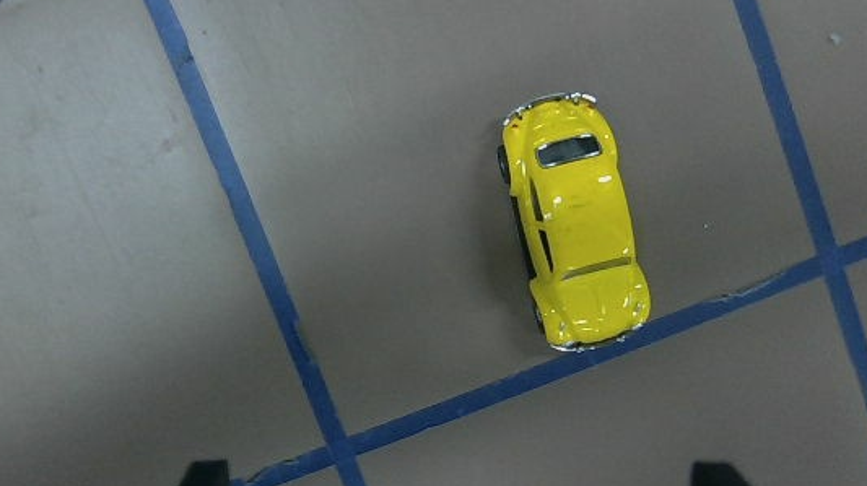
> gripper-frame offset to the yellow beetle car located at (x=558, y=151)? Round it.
right by 0.05 meters, up by 0.07 meters, forward by 0.14 meters
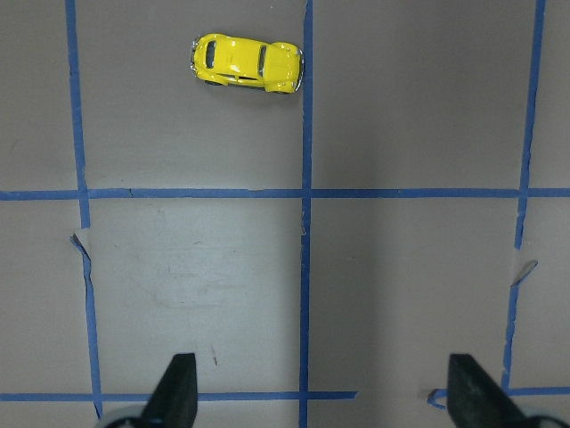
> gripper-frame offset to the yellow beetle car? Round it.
left by 0.08 meters, up by 0.18 meters, forward by 0.26 meters
